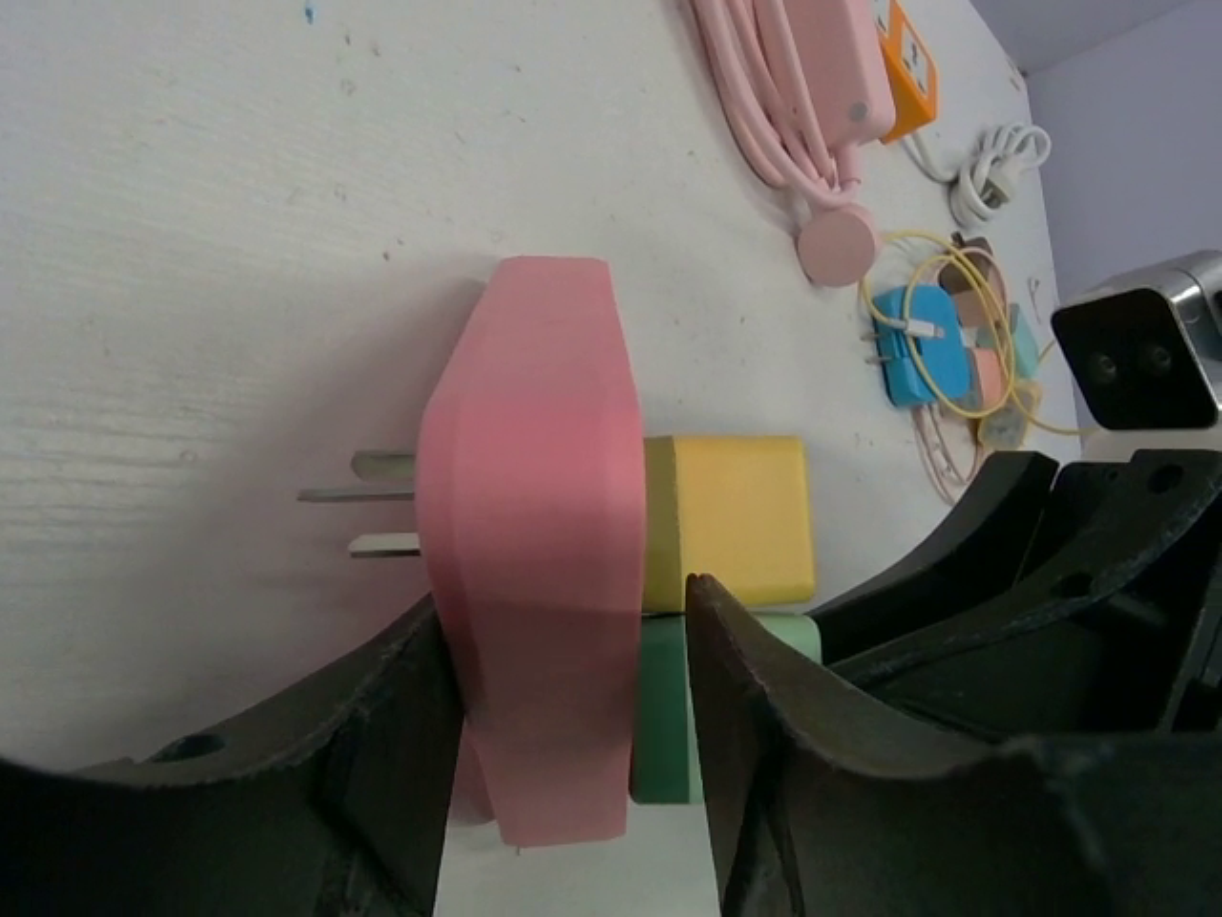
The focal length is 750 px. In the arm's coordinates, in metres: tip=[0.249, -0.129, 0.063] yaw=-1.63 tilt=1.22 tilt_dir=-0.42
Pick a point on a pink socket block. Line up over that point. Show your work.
Pink socket block: pixel (527, 453)
Going straight down, the gripper lands at: (432, 598)
Error right in the picture ≈ -0.037 m (as if seen from straight overhead; perspective puts the point's pixel right of the landing spot)
Error up in the picture ≈ 0.016 m
Picture right, in the arm's axes = (cos(yaw), sin(yaw)) = (cos(-1.63), sin(-1.63)) = (-0.059, -0.998)
Picture up, in the arm's axes = (-sin(yaw), cos(yaw)) = (0.998, -0.059)
Move = error right × picture right + error up × picture up = -0.037 × (-0.059, -0.998) + 0.016 × (0.998, -0.059) = (0.018, 0.036) m
Target = tip + move = (0.249, -0.129) + (0.018, 0.036) = (0.267, -0.093) m
Length of the move = √(0.018² + 0.036²) = 0.040 m
Lined up to begin with (within 0.02 m)? 0.040 ≥ 0.02, so no
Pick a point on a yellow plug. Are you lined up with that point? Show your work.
Yellow plug: pixel (728, 495)
Going straight down, the gripper lands at: (432, 598)
Error right in the picture ≈ 0.038 m
Error up in the picture ≈ 0.023 m
Picture right, in the arm's axes = (cos(yaw), sin(yaw)) = (cos(-1.63), sin(-1.63)) = (-0.059, -0.998)
Picture up, in the arm's axes = (-sin(yaw), cos(yaw)) = (0.998, -0.059)
Move = error right × picture right + error up × picture up = 0.038 × (-0.059, -0.998) + 0.023 × (0.998, -0.059) = (0.021, -0.039) m
Target = tip + move = (0.249, -0.129) + (0.021, -0.039) = (0.270, -0.168) m
Length of the move = √(0.021² + (-0.039)²) = 0.044 m
Lined up (within 0.02 m)? 0.044 ≥ 0.02, so no
